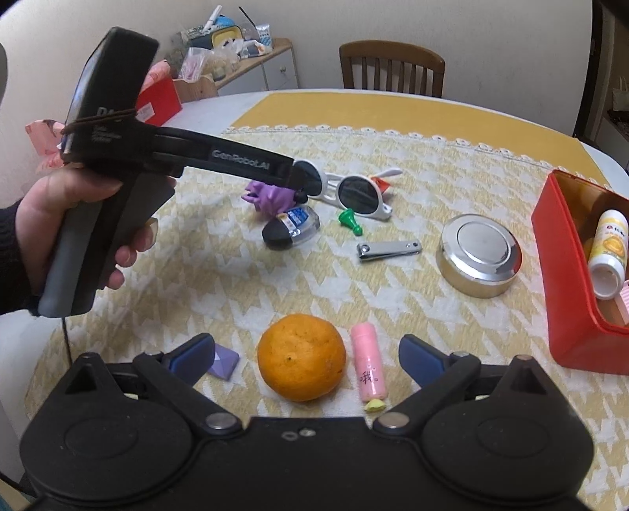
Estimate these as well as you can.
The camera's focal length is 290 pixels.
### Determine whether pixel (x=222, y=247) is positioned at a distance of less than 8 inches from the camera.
nope

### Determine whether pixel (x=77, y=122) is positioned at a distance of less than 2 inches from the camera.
nope

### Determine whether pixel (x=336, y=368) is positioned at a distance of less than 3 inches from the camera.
nope

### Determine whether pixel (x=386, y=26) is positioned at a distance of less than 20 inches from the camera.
nope

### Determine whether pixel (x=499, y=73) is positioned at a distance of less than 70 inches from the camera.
yep

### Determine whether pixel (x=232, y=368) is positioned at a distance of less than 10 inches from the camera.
yep

